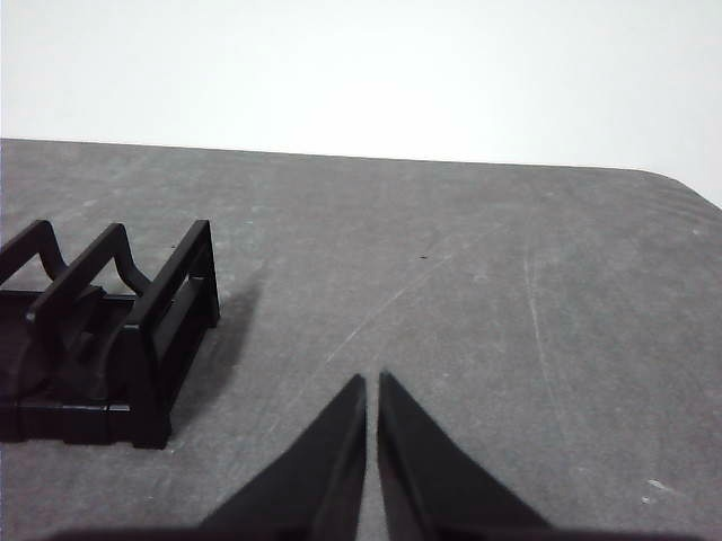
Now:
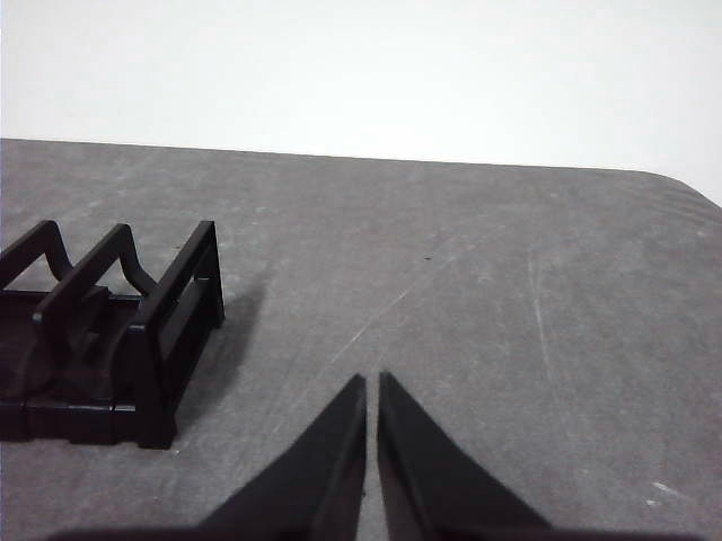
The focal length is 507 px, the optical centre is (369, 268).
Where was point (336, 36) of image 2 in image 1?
[332, 35]
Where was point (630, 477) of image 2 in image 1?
[625, 474]
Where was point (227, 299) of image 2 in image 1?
[222, 298]
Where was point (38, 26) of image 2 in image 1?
[33, 25]
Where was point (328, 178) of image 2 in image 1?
[324, 177]
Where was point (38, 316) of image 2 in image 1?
[32, 315]
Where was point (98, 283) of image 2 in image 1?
[92, 283]
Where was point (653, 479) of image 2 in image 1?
[648, 476]
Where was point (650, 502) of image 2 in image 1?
[645, 499]
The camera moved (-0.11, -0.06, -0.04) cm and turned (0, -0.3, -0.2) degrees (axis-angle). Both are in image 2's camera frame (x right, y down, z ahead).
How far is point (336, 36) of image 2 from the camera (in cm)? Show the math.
In image 1: (332, 35)
Lens distortion: small
Corrected for the turn = (332, 35) rotated by (0, 0.3, 0.2) degrees = (335, 35)
Parallax in x = 335 - 336 = -1 px, too small to triangulate
Depth by eye ≈ 64.4 cm
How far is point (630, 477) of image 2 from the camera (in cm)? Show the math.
In image 1: (625, 474)
Lens distortion: small
Corrected for the turn = (625, 474) rotated by (0, 0.3, 0.2) degrees = (628, 475)
Parallax in x = 628 - 630 = -2 px, too small to triangulate
Depth by eye ≈ 26.9 cm
